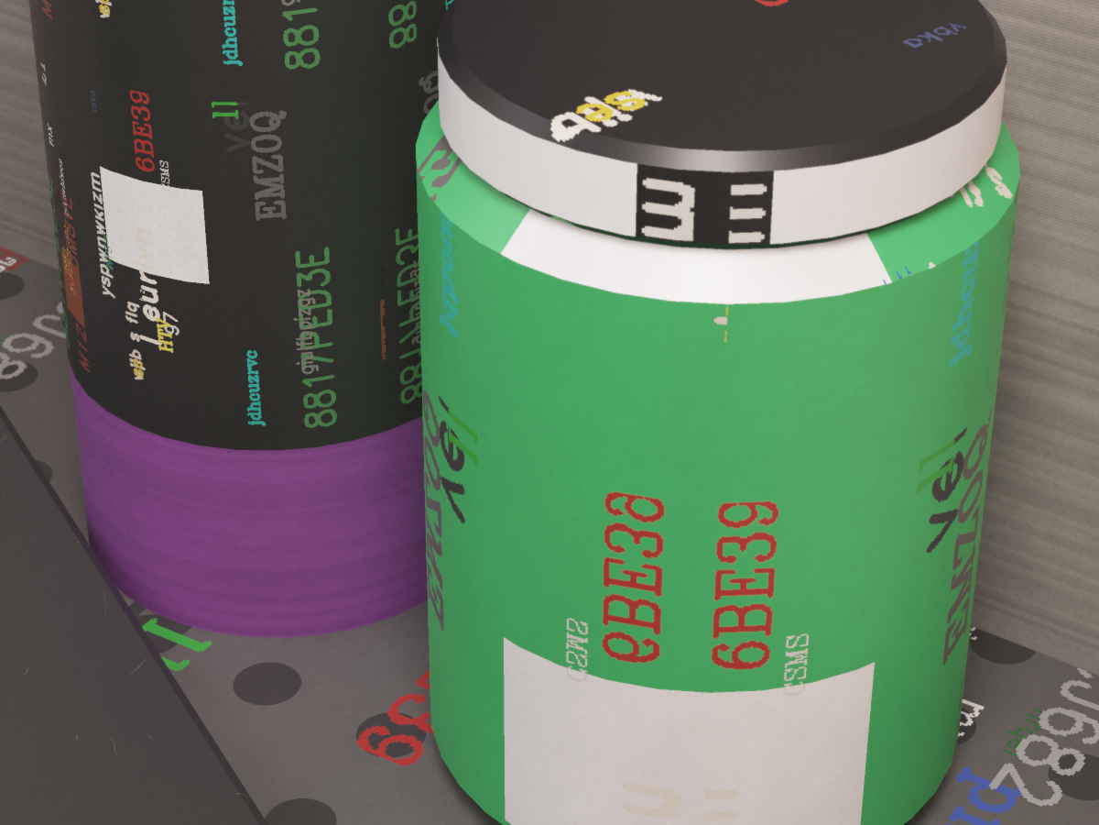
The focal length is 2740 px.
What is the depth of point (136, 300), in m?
0.45
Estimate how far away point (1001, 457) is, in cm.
46.7
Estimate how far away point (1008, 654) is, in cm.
48.1
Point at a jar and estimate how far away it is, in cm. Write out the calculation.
Pixel: (708, 401)
Edge pixels: (422, 412), (994, 412)
Size in the image = 994 − 422 = 572 px
Physical size ≈ 8.6 cm
Depth = focal length × physical size ÷ size in the image = 2740 × 8.6 ÷ 572 = 41.2 cm
